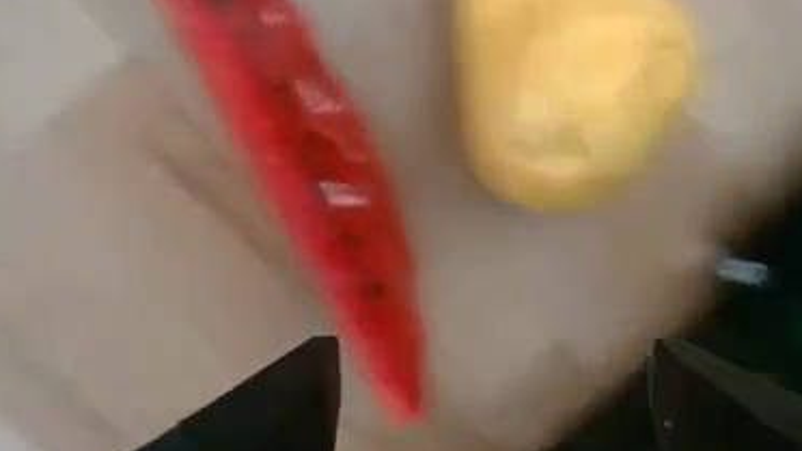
Knock the red chili located at column 333, row 186 into the yellow pear: which way does the yellow pear go on camera, left or right? -> Right.
Suppose this picture is shown in an ordinary, unmirrored preview. Does the red chili located at column 333, row 186 appear on the left or right side of the yellow pear? -> Left.
